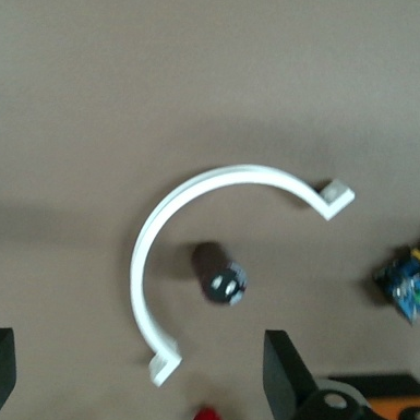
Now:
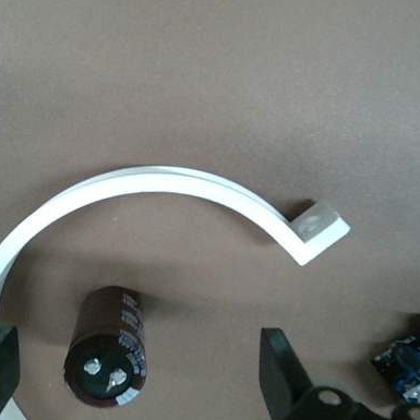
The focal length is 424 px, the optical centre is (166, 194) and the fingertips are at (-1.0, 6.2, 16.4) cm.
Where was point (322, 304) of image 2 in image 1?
[340, 244]
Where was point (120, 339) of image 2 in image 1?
[230, 267]
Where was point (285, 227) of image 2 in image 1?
[316, 197]
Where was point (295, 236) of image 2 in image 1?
[322, 202]
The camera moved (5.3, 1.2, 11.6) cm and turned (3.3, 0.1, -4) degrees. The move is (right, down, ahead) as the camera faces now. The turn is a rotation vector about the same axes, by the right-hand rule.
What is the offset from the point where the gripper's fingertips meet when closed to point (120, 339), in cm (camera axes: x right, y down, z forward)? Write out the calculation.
Same point in image 1: (230, 267)
Lens distortion: small
Corrected for the turn = (230, 267) rotated by (-3.3, -0.1, 4) degrees = (224, 297)
Shift in x = 224 - 120 = 104 px
Pixels from centre = 224 - 166 = 58 px
Depth = (focal length · move right - pixels from centre · move ahead) / shift = (424 · 5.3 - 58 · 11.6) / 104 = (2247.2 - 672.8) / 104 = 1574.4 / 104 = 15.1 cm
Right of the camera = (x - centre x) · depth / focal length = (120 - 166) · 15.1 / 424 = -1.6 cm
Down from the camera = (y - centre y) · depth / focal length = (339 - 194) · 15.1 / 424 = 5.2 cm
Offset = (right, down, depth) - fingertips = (-1.6, 5.2, 15.1) - (-1.0, 6.2, 16.4) = (-0.6, -1.0, -1.3) cm
Between the fingers? maybe
